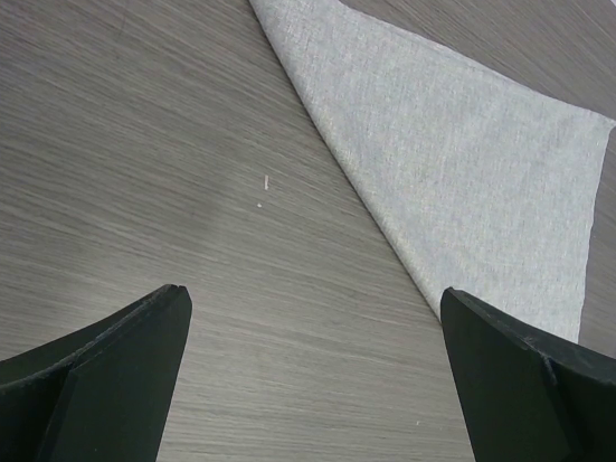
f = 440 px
From where the camera stands, is the surface at (464, 405) or the surface at (163, 209) closer?
The surface at (464, 405).

Which is closer to the camera if you compare the surface at (423, 157) and the surface at (205, 267)?
The surface at (205, 267).

Order the surface at (160, 368) and the surface at (277, 429) by distance to the camera: which is closest?
The surface at (160, 368).

Between the surface at (160, 368) and the surface at (423, 157), how far is it in cm? Round it. Say it as you would aloud.
Thirty-three centimetres.

